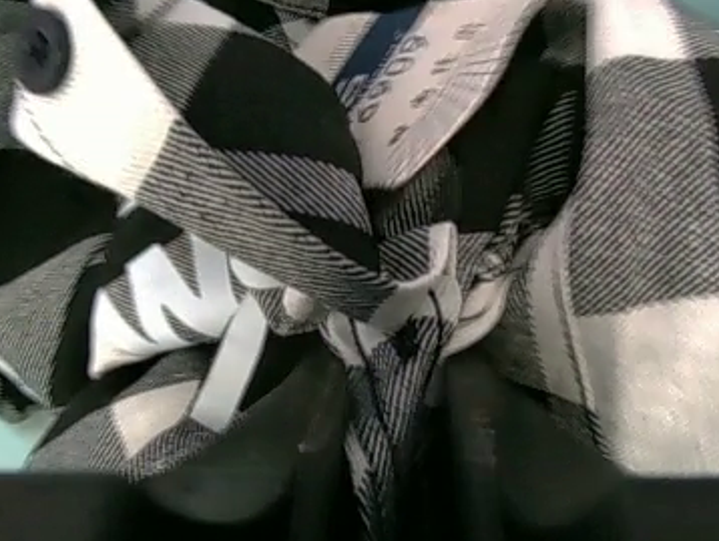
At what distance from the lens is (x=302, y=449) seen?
87 millimetres

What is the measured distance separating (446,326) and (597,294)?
0.074 feet

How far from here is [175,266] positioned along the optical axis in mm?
151

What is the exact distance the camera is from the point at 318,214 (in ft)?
0.381

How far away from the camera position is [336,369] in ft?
0.376

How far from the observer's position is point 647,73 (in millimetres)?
117

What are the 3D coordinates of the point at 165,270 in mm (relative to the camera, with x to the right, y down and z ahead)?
(-37, 0, 152)

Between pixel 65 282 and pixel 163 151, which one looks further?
pixel 65 282

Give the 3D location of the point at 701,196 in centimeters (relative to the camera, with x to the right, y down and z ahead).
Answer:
(4.9, -1.1, 10.9)

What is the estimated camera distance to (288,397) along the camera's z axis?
0.104m

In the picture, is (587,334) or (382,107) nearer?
(587,334)

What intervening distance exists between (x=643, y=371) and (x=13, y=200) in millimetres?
171

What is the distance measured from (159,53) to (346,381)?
0.201 ft

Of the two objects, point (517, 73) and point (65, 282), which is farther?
point (65, 282)

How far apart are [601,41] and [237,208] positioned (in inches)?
2.51

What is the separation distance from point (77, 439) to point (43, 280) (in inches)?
2.34

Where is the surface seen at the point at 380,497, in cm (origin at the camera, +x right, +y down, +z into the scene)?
(0.3, 3.0, 10.5)

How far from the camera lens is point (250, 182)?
0.381 ft

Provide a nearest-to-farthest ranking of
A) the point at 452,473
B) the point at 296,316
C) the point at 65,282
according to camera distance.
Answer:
the point at 452,473 < the point at 296,316 < the point at 65,282

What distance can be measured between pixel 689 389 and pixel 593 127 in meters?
0.041

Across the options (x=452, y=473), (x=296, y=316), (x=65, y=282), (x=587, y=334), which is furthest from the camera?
(x=65, y=282)

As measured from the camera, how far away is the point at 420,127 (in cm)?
12.8

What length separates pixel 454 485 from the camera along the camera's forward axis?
0.085m
